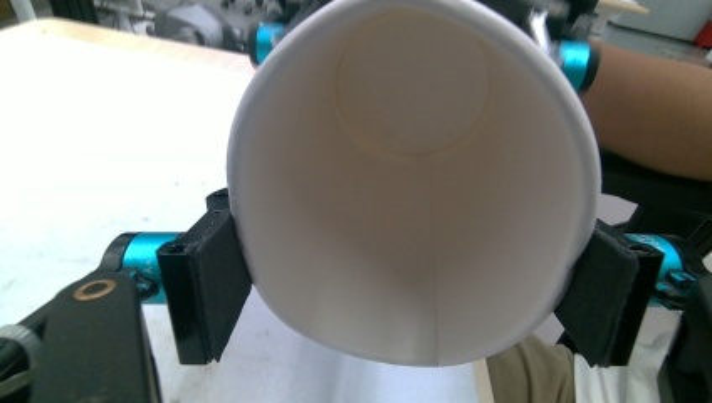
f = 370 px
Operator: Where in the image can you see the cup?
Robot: (410, 193)
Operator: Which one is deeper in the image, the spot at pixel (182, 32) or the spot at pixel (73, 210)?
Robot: spot at pixel (182, 32)
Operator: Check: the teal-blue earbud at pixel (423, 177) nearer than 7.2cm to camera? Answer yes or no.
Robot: not in this picture
